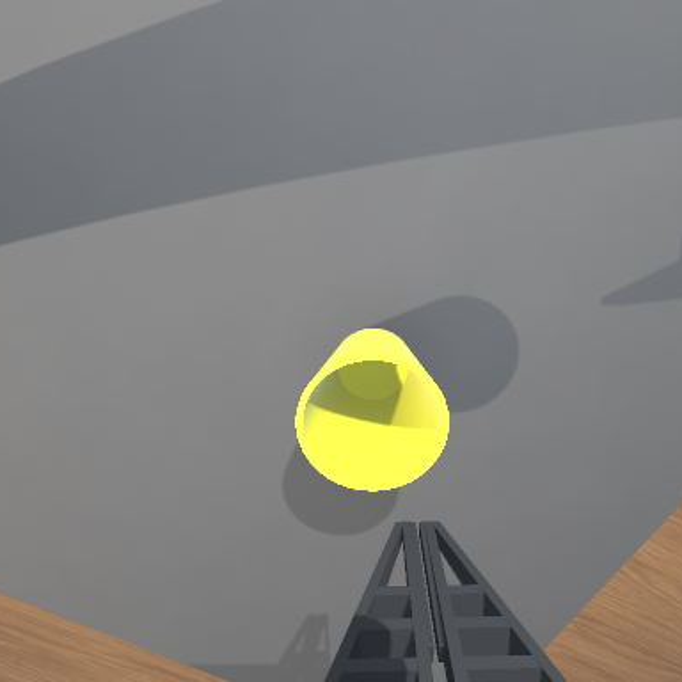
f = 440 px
How far is the cup at pixel (372, 414) from the end effector fingertips? -> Approximately 159 millimetres.
How far are the fingers' ends from the surface at (444, 245)? -> About 183 millimetres straight-line.
Up-down offset from the TCP line to the surface at (247, 43), per the wrist camera? -> A correction of 170 millimetres up.
How far forward, along the gripper's axis, is the surface at (247, 43) from the tips of the jaws? -> Roughly 161 millimetres ahead of the tips.
How far forward is the surface at (205, 588), measured from the fingertips along where the gripper points? -> Roughly 186 millimetres ahead of the tips.
How much should the hand move up or down, in its own frame, to line up with the surface at (205, 588)? -> Approximately 192 millimetres down.
